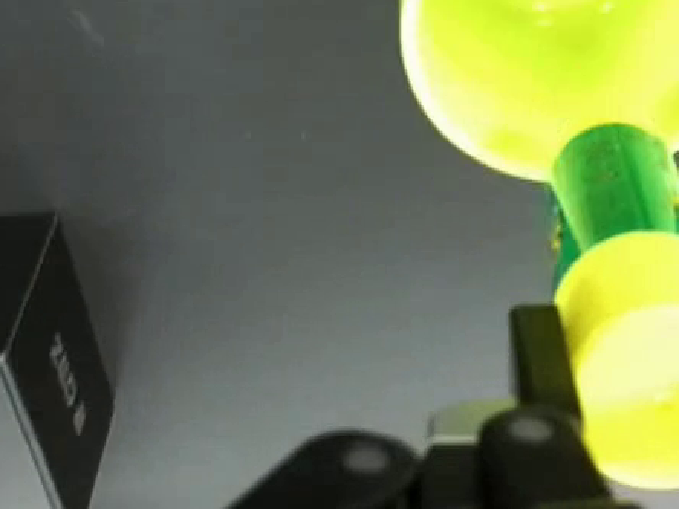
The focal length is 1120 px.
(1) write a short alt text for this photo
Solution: a black gripper near a bright yellow and green object on a grey surface, with a black box off to the left.
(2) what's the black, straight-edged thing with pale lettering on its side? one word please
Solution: box
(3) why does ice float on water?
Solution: ice is less dense than liquid water because water expands when it freezes.
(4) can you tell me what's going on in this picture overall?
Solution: it's a close view of a plain dark grey surface, with parts of a black gripper at the bottom. a bright yellow and green object with rounded and tube-like parts fills the right side. on the left there's a black box with some pale lettering on it.
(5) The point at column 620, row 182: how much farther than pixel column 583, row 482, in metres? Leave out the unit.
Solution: 0.077
